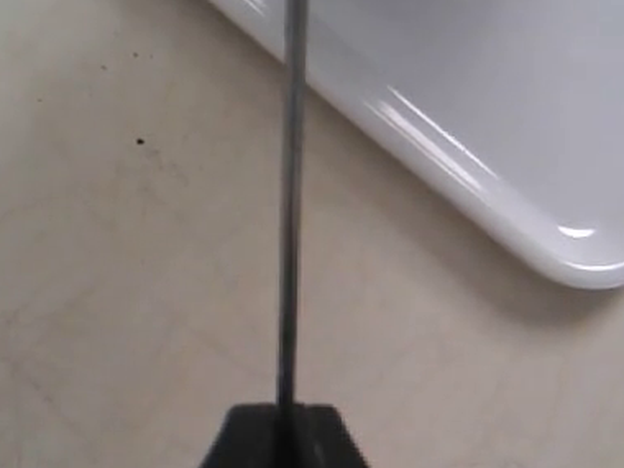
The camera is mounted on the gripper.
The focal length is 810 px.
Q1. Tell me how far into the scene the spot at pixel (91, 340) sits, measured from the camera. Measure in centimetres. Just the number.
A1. 20.6

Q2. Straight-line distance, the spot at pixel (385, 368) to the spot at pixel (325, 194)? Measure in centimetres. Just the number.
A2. 5.1

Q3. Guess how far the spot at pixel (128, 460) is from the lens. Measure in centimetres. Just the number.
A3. 20.4

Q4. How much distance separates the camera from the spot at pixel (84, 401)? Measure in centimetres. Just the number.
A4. 20.4

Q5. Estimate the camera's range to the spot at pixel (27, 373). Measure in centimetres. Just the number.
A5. 20.2

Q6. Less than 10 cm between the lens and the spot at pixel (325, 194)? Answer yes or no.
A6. No

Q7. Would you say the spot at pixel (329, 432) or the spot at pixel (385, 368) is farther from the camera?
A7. spot at pixel (385, 368)

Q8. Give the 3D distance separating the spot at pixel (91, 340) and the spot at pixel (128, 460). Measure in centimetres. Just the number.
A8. 3.2

